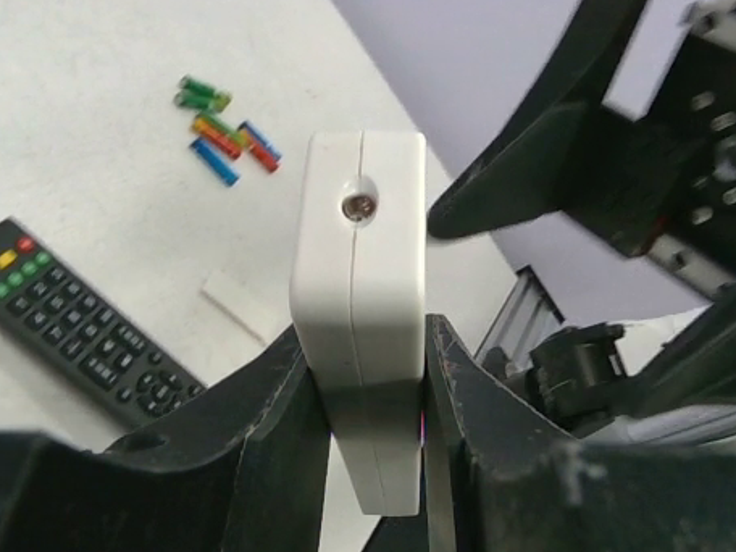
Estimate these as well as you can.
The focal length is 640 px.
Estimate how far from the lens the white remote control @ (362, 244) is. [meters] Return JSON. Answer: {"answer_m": 0.09}
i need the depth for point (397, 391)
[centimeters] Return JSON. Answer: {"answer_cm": 11}
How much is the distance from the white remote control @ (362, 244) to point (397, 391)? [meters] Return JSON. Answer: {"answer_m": 0.03}
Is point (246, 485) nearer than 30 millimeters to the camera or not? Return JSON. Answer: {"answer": false}
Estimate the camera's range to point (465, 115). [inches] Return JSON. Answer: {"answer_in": 32}
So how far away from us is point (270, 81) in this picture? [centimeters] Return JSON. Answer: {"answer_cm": 60}
